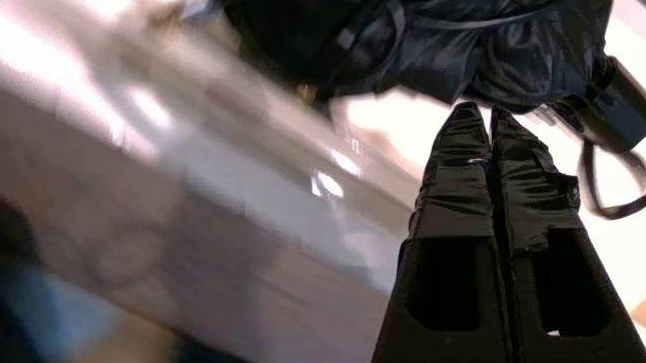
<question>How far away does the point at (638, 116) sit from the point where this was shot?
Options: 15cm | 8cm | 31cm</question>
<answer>31cm</answer>
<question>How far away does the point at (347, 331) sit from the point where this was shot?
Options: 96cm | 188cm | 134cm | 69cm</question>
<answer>69cm</answer>
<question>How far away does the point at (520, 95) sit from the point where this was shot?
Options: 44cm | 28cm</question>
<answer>28cm</answer>
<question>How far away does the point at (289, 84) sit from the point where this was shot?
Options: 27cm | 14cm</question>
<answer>27cm</answer>
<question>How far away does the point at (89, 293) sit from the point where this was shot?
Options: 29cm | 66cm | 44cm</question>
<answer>66cm</answer>
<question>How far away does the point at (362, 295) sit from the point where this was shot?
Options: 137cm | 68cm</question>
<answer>68cm</answer>
